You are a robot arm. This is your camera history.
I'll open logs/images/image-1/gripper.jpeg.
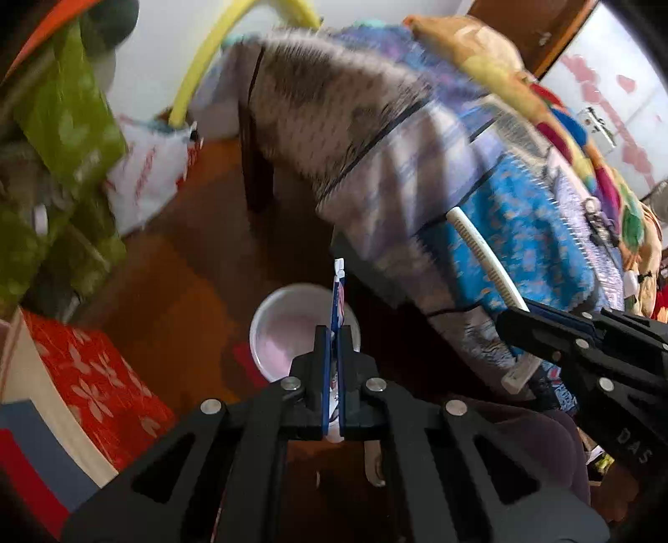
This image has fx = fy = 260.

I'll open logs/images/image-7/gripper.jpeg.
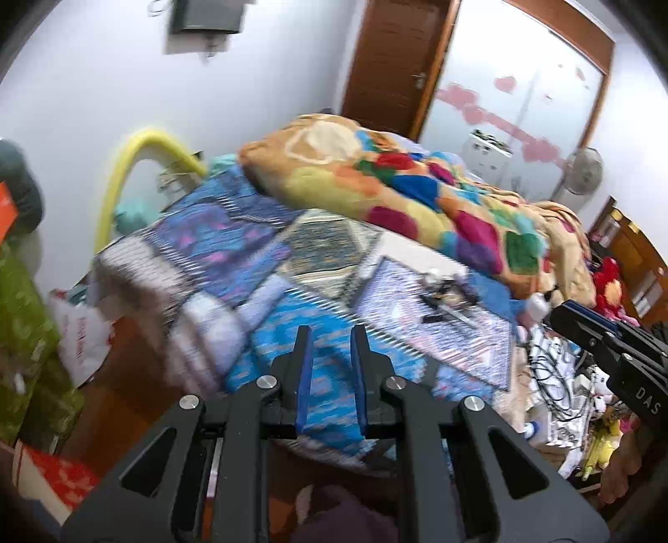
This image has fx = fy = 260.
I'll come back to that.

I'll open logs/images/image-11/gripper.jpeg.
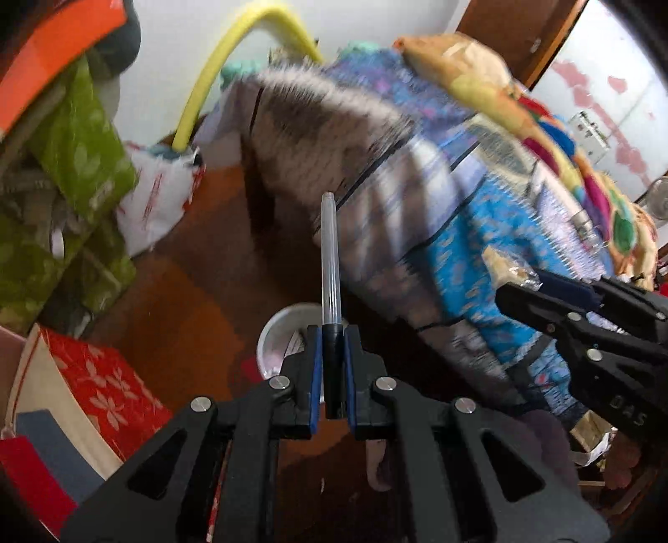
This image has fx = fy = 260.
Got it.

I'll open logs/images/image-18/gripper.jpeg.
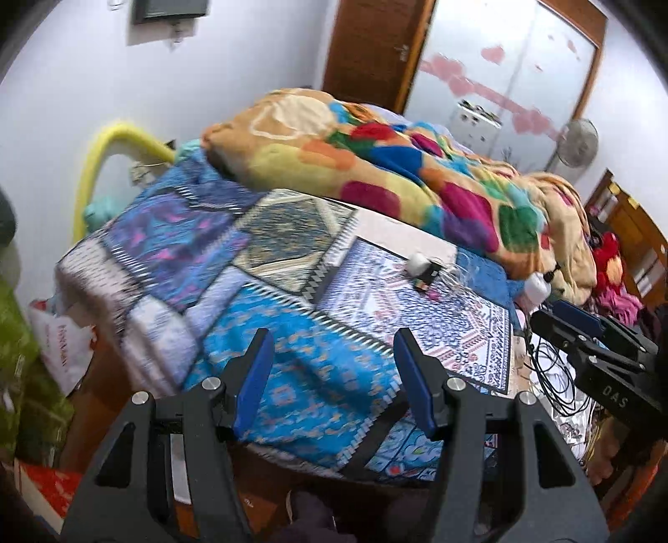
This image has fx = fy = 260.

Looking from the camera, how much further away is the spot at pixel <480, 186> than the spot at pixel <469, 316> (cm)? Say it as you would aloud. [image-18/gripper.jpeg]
seventeen centimetres
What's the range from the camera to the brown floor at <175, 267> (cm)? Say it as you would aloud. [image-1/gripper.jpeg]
fifty-eight centimetres
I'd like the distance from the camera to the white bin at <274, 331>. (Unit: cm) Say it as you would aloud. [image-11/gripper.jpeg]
forty-nine centimetres
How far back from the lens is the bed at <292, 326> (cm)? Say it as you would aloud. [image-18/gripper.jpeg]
thirty-three centimetres
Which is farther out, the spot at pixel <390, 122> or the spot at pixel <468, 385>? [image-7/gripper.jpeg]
the spot at pixel <390, 122>
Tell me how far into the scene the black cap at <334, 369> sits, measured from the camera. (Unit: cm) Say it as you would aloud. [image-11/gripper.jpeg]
eleven centimetres
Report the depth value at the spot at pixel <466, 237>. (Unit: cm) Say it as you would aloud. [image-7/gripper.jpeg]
sixty centimetres
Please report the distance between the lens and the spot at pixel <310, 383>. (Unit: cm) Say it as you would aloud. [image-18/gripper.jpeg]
thirty-one centimetres
